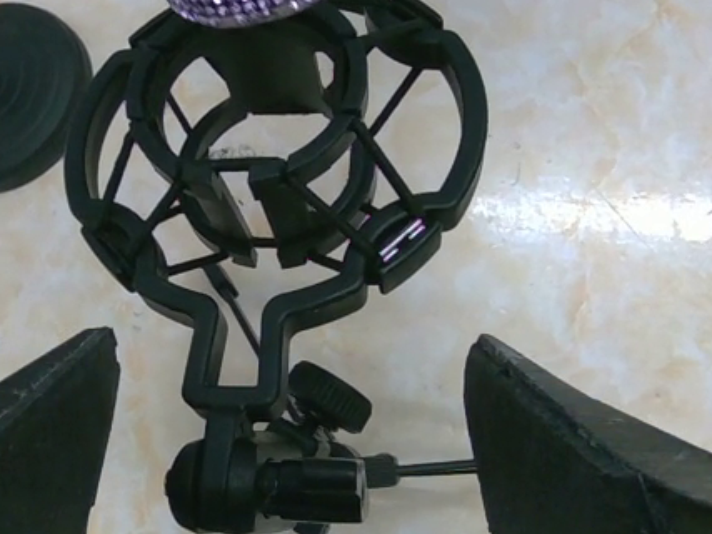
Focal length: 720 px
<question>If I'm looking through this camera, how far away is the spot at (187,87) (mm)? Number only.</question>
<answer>368</answer>
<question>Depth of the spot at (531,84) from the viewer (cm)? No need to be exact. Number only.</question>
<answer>34</answer>
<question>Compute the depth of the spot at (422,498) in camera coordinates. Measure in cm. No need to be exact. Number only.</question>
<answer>30</answer>
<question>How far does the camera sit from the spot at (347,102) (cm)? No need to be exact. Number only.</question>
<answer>17</answer>
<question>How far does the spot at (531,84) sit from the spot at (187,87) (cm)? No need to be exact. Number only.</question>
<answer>17</answer>
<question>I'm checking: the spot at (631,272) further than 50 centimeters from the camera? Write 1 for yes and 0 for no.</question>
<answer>0</answer>
